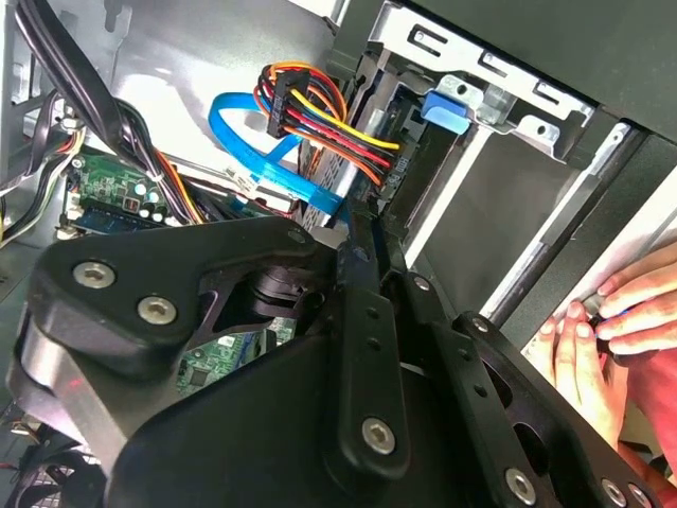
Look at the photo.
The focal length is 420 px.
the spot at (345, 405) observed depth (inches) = 2.7
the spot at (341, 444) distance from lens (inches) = 2.5
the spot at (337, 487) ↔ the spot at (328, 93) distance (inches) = 6.8
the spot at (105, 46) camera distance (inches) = 8.3
